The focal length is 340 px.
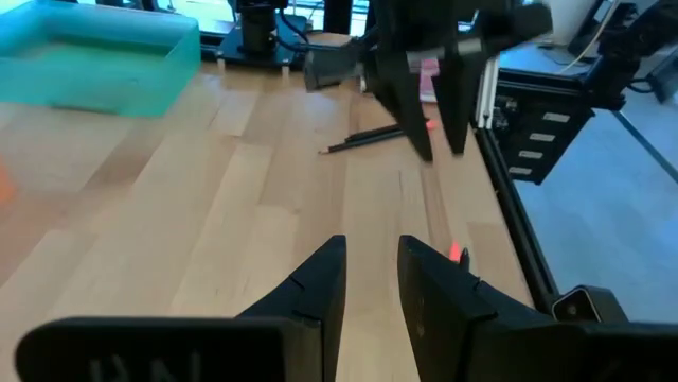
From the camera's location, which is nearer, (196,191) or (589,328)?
(589,328)

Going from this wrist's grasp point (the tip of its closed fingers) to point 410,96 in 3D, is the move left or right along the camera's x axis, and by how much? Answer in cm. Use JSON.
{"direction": "right", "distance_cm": 4.0}

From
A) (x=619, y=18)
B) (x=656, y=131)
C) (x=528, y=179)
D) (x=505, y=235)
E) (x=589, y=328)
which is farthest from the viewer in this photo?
(x=656, y=131)

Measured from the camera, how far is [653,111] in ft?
8.275

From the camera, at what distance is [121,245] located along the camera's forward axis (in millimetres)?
325

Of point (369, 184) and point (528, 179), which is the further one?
point (528, 179)

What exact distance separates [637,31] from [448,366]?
0.701m

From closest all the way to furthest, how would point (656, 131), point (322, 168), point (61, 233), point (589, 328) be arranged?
point (589, 328) → point (61, 233) → point (322, 168) → point (656, 131)

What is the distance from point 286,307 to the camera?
2.47 inches

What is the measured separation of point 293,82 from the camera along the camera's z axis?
568 millimetres

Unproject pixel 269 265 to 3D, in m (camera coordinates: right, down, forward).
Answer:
(-0.069, 0.068, 0.326)

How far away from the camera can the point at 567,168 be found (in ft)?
6.396

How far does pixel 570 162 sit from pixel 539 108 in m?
1.689

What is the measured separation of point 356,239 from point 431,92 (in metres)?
0.314

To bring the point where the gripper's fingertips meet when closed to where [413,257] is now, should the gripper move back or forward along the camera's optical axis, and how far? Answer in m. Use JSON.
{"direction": "back", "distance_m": 0.022}

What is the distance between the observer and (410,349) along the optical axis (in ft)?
0.932

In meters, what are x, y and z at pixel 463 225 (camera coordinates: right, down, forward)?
(0.137, 0.035, 0.386)

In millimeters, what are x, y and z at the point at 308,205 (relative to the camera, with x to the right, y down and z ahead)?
(-37, 12, 384)

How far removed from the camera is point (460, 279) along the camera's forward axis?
7.4cm

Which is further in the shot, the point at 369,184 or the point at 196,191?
the point at 369,184

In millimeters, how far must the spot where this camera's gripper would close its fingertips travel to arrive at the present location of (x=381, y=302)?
218

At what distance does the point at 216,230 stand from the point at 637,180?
2409 mm

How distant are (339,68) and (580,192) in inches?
79.81

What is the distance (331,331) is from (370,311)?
0.807 ft

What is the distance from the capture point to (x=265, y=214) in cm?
36.8

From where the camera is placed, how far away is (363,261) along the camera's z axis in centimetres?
33.9

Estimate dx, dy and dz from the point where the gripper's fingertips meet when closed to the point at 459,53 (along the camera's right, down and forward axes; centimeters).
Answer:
(7.6, -12.2, 14.1)
